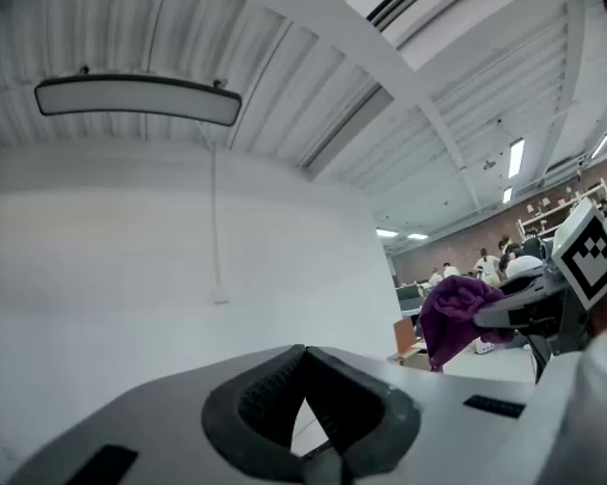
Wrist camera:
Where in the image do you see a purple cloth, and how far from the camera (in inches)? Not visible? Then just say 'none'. (457,312), 6.5 inches
